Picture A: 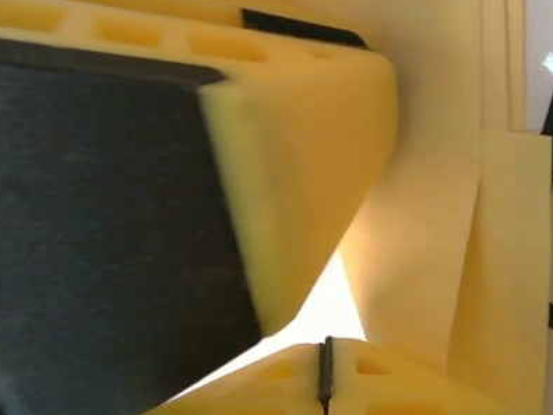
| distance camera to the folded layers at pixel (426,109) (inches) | 3.5 |
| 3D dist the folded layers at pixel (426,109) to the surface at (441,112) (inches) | 0.1 |
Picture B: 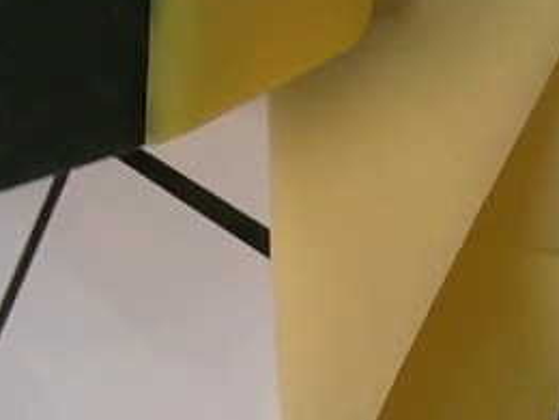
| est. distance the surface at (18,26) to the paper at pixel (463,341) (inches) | 2.5 |
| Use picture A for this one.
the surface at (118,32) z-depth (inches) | 2.6 |
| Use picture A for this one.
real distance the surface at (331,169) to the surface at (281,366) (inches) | 1.2 |
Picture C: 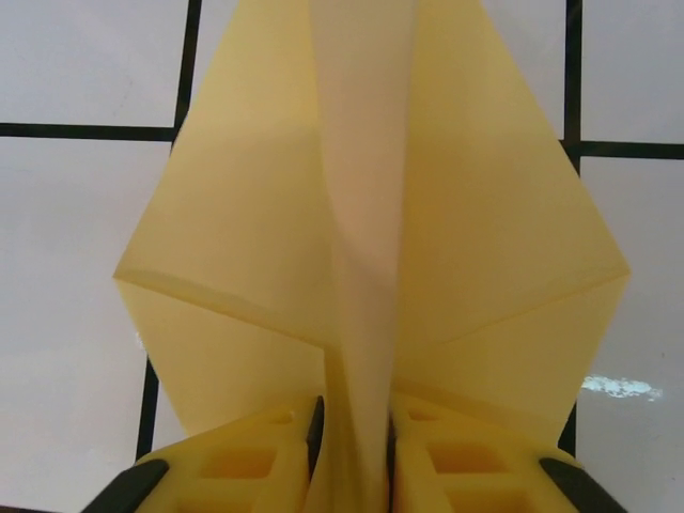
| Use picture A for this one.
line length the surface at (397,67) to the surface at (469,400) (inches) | 2.1 |
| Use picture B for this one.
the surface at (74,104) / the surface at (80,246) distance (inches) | 3.0 |
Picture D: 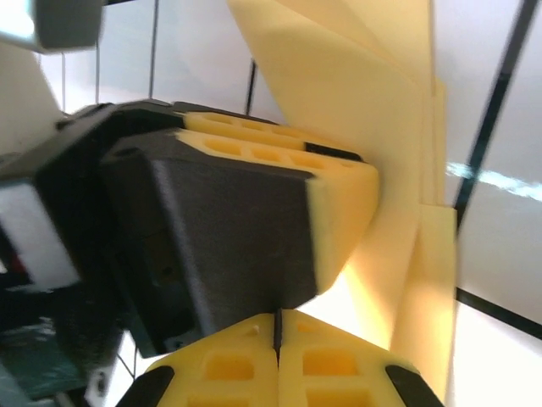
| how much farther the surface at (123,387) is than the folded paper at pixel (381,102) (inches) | 8.0 |
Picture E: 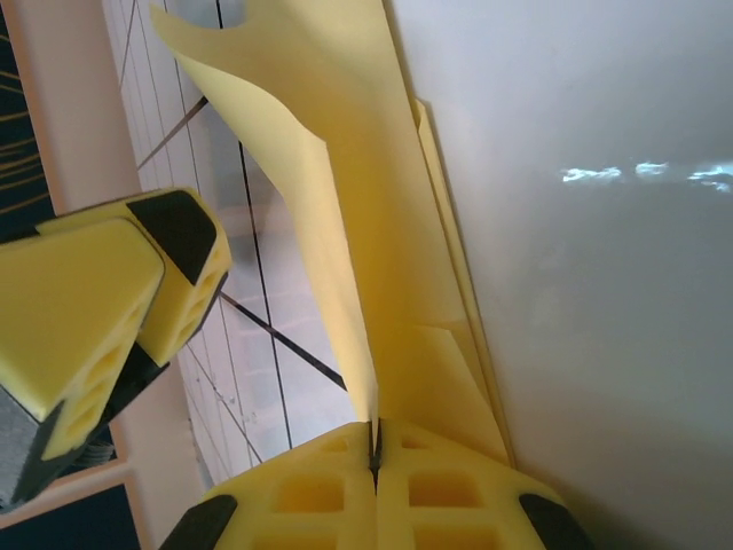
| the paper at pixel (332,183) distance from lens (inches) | 3.5 |
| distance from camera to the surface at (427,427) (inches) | 3.5 |
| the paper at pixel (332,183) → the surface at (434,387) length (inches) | 1.7 |
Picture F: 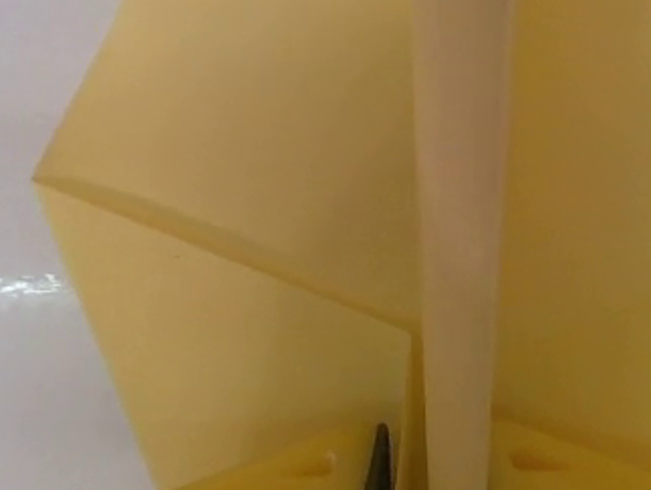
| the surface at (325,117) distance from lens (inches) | 4.0 |
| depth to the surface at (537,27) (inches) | 3.8 |
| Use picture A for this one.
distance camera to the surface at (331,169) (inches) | 2.8 |
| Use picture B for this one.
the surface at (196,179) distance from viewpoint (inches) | 5.8 |
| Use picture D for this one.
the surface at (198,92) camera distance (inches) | 7.3 |
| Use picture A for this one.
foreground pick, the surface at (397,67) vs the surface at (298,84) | surface at (298,84) |
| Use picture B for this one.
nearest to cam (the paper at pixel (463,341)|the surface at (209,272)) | paper at pixel (463,341) |
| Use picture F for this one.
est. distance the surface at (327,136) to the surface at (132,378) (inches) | 1.6 |
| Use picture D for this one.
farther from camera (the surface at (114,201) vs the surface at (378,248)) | surface at (378,248) |
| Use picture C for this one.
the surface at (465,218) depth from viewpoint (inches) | 3.7 |
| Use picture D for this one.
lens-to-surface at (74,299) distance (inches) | 2.7 |
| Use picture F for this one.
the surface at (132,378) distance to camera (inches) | 4.2 |
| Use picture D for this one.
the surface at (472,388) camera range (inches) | 4.0 |
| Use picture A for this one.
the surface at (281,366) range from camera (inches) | 3.2 |
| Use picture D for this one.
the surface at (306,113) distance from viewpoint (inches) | 5.2 |
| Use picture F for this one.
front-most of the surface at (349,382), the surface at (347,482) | surface at (347,482) |
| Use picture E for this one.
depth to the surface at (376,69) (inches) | 3.1 |
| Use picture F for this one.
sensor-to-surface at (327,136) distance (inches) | 4.0 |
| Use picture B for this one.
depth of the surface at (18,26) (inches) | 3.4 |
